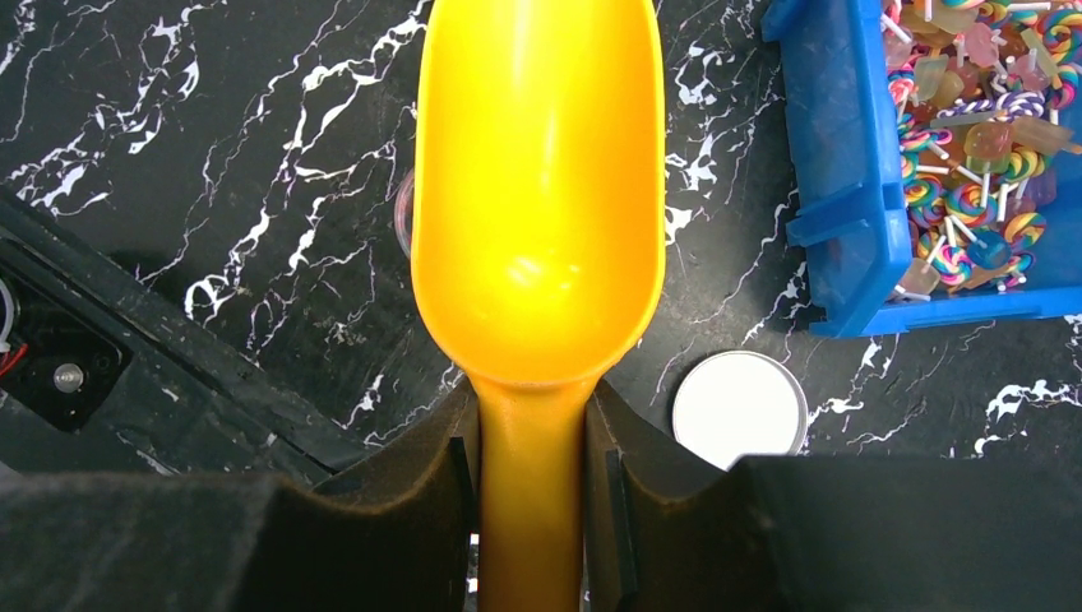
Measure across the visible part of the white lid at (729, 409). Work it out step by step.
Actual size ~ 8.8 cm
Edges: (670, 423), (803, 392)
Size in pixels = sqrt((803 - 670)**2 + (423 - 392)**2) = 137 px
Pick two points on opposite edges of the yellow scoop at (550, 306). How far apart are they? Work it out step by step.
Actual size ~ 5.4 cm
Edges: (417, 306), (656, 306)
Size in pixels = 656 - 417 = 239 px
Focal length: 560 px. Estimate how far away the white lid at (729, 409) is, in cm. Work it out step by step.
Depth = focal length * actual size / size in pixels = 560 * 8.8 / 137 = 36.0 cm
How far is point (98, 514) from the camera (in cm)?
3.2
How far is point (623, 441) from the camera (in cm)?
9.3
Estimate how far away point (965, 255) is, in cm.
32.6
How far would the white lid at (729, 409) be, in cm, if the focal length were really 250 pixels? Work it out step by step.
Depth = focal length * actual size / size in pixels = 250 * 8.8 / 137 = 16.1 cm
